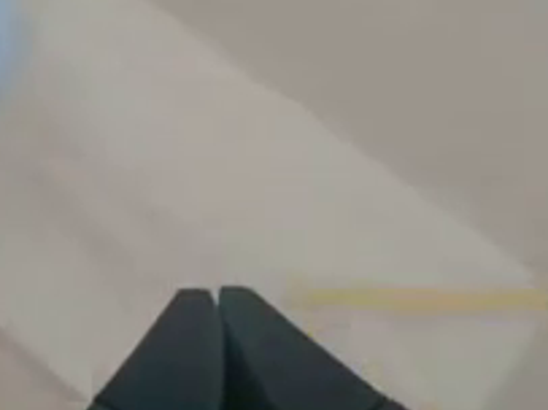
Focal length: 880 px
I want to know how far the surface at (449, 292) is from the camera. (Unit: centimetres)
~22.5 cm
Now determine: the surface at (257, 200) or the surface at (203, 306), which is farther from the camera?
the surface at (257, 200)
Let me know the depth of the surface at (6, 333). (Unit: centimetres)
~22.1 cm
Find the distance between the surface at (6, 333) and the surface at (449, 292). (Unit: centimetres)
~11.2 cm
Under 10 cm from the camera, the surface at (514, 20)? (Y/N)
N
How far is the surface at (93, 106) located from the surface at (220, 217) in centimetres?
~4.6 cm
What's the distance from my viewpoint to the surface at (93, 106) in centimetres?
~23.3 cm
